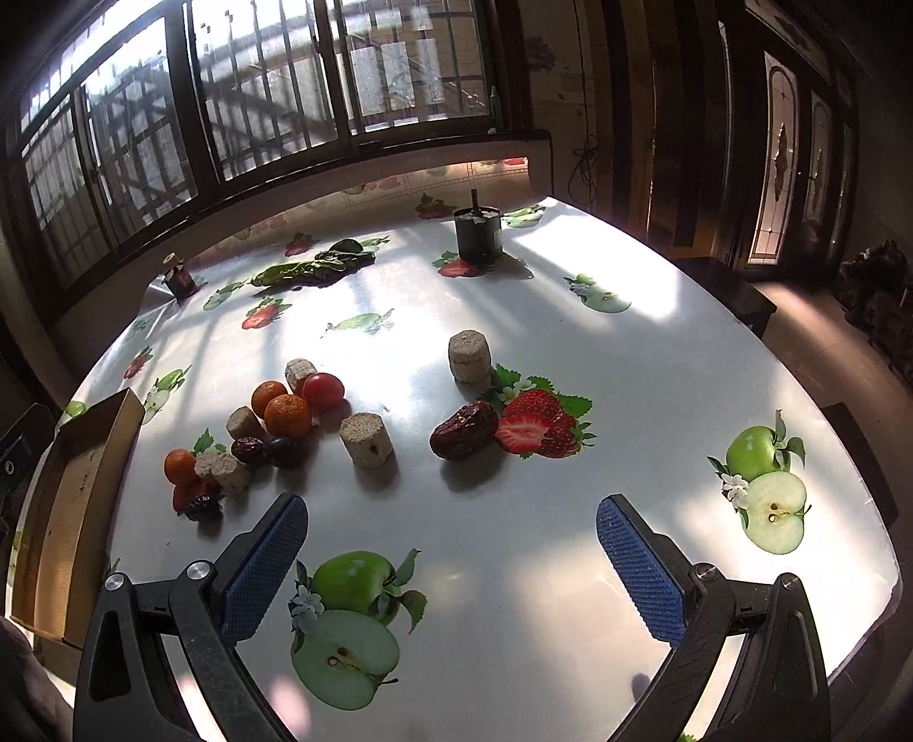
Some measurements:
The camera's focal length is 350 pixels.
Input: Between the claim that the small bottle at <178, 279> is further left than the red tomato at <321, 390> and the claim that the red tomato at <321, 390> is further left than the small bottle at <178, 279>, which is mistaken, the second claim or the first claim?
Output: The second claim
Input: Is it wrong to say the small bottle at <178, 279> isn't to the left of the red tomato at <321, 390>?
Output: Yes
